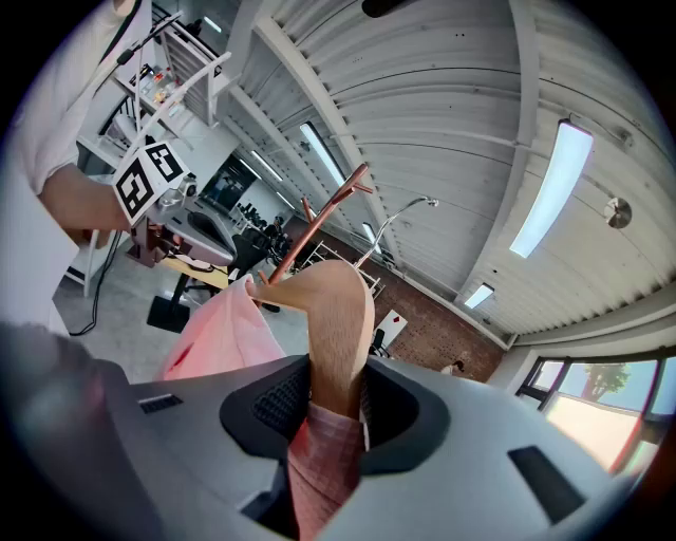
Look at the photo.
The point at pixel (317,222) closer than 0.4 metres to the lens? Write 1 for yes and 0 for no.
Answer:
0
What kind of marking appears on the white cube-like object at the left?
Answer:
Black-and-white square fiducial patterns
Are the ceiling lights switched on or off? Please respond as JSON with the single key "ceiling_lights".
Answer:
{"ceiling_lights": "on"}
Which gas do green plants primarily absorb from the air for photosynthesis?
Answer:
Carbon dioxide
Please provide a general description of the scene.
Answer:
The photograph is a wide, fisheye view of a spacious indoor workspace with a high, pale ceiling, seen from a gripper whose jaws hold a piece of wood and pink cloth. A person in light clothing stands at the left near another grey device, while a branching reddish-brown object rises near the centre. Desks and other furniture occupy the background, and windows are visible at the lower right.
